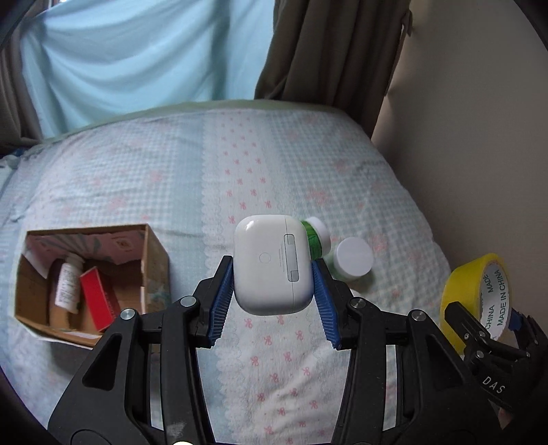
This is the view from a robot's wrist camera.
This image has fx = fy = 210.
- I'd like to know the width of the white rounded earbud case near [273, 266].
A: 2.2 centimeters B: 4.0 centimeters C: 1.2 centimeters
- B
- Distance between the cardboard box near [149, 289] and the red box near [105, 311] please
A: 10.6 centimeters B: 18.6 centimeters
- A
